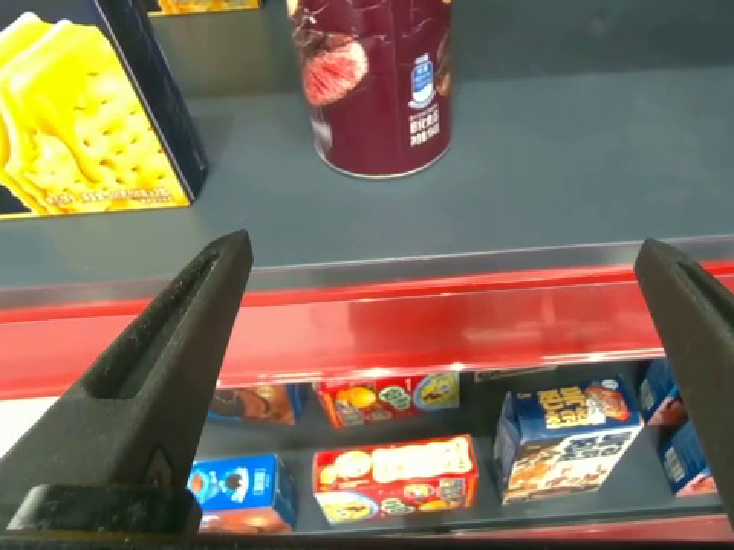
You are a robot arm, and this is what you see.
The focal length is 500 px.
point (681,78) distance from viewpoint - 260 mm.
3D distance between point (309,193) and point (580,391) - 315 mm.
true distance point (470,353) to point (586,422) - 250 mm.
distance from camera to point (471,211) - 214 mm.
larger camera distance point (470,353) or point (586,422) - Point (586,422).
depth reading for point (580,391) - 420 mm.
